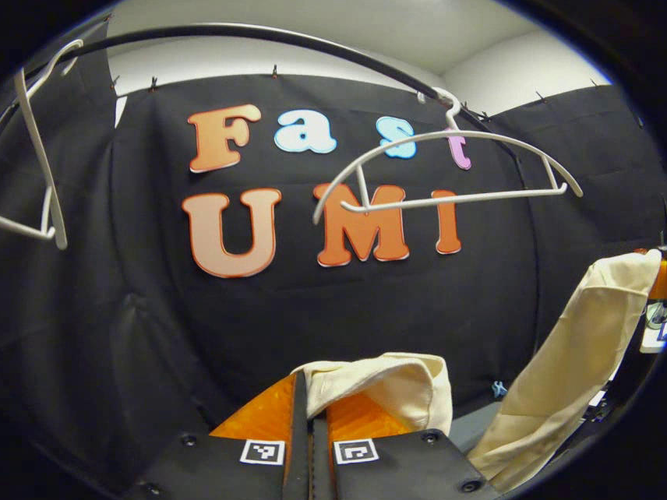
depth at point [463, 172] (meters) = 0.930
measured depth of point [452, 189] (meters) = 0.922
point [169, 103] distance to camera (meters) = 0.666
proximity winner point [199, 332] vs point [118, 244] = point [118, 244]
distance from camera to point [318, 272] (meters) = 0.830
